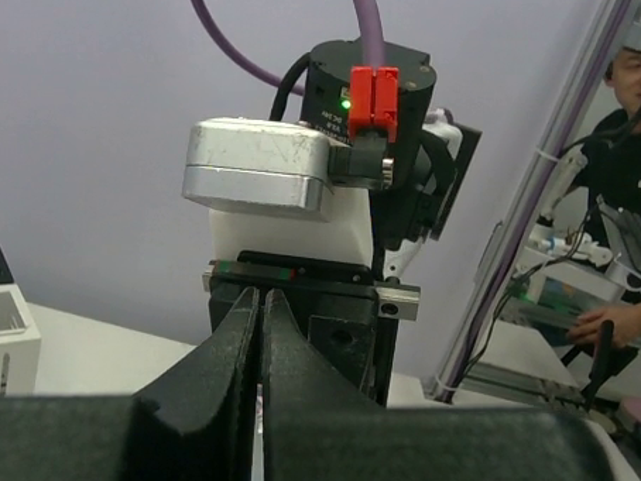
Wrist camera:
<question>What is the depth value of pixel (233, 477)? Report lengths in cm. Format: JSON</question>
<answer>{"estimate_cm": 6.7}</answer>
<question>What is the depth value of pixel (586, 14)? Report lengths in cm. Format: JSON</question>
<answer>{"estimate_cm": 72.9}</answer>
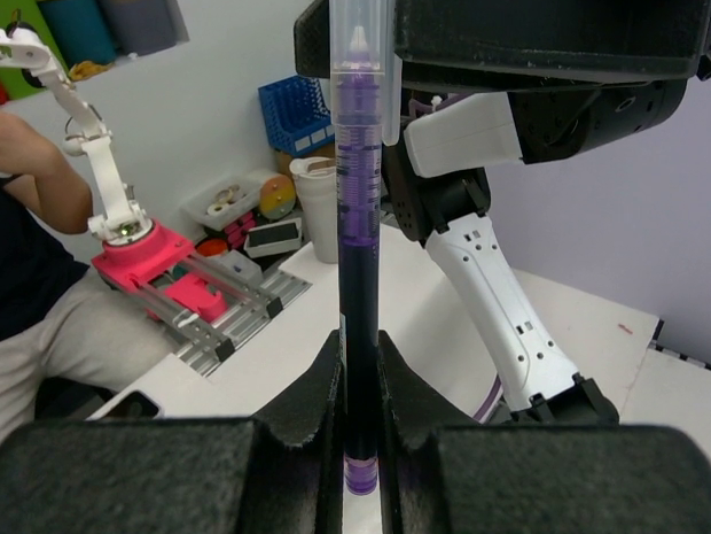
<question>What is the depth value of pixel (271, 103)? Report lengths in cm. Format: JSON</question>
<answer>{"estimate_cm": 226.5}</answer>
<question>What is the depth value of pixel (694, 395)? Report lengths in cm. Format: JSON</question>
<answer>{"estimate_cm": 53.9}</answer>
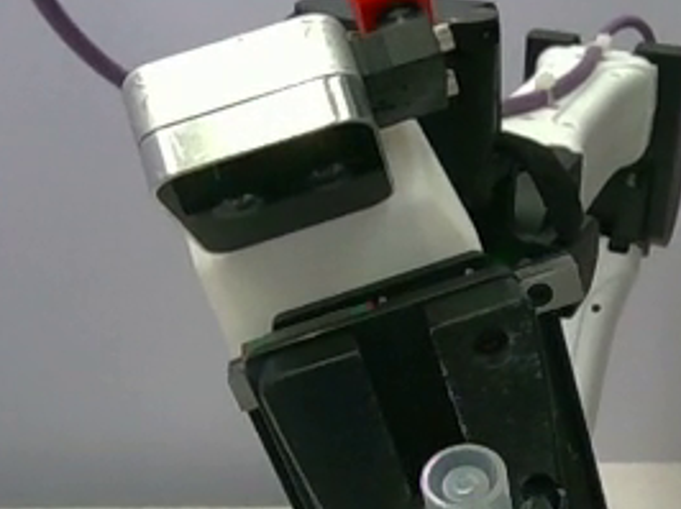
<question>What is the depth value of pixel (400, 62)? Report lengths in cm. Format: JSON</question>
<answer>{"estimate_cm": 19.6}</answer>
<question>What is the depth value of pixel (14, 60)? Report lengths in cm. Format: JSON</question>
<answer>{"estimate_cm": 80.6}</answer>
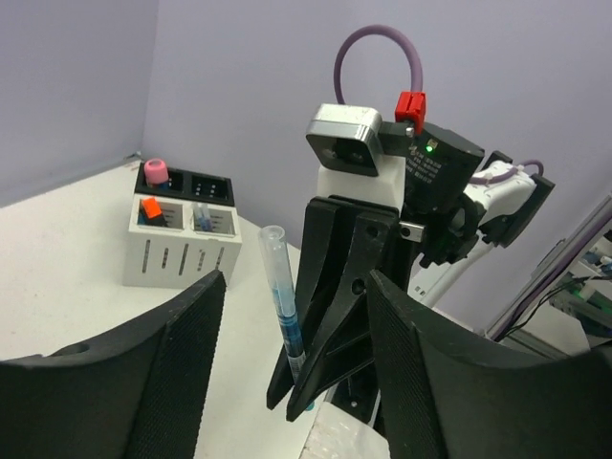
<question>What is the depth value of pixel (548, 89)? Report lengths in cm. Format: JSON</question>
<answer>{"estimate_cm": 65.1}</answer>
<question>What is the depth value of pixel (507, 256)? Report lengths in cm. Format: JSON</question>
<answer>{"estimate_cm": 80.1}</answer>
